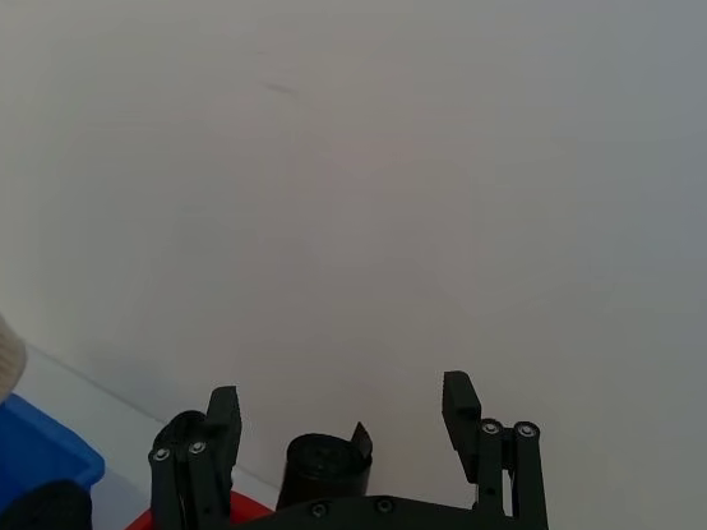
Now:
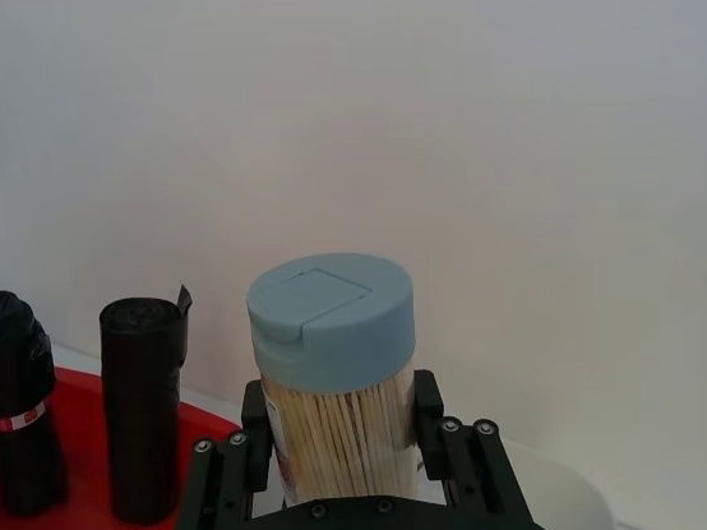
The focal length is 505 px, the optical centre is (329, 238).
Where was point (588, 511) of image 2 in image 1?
out of view
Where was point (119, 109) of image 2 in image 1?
[308, 233]
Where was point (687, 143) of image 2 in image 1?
out of view
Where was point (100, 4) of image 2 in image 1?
[307, 139]
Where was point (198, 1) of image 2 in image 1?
[404, 144]
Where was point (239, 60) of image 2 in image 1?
[438, 200]
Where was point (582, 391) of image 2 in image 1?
out of view
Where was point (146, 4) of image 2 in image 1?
[351, 142]
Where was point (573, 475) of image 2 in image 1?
out of view
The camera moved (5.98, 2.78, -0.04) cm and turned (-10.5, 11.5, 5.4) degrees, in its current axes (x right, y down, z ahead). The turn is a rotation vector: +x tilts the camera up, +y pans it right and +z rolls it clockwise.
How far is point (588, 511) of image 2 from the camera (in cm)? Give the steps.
Same point in image 1: out of view, so can't triangulate
Depth by eye ~ 28.6 cm
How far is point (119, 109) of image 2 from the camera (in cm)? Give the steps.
Same point in image 1: (308, 233)
Lens distortion: small
Without the rotation = (308, 233) rotated by (10.5, -11.5, -5.4) degrees = (198, 145)
Parallax in x = 198 - 119 = 79 px
Pixels from centre = 198 - 329 = -131 px
Depth = (focal length * move right - pixels from centre * move ahead) / parallax = (505 * 5.98 - (-131) * (-0.04)) / 79 = (3019.9 - 5.24) / 79 = 3014.66 / 79 = 38.2 cm
